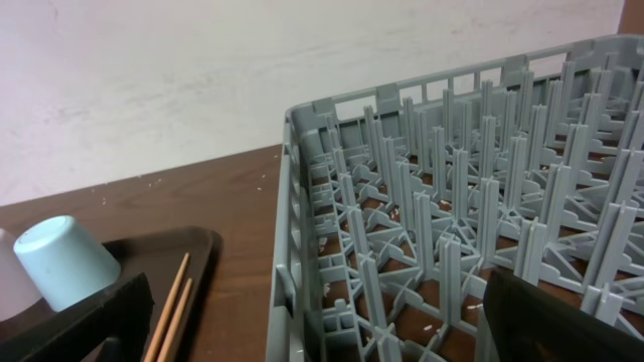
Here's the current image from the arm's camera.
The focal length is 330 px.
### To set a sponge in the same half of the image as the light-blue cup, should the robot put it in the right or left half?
left

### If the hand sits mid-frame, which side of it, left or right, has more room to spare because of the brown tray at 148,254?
right

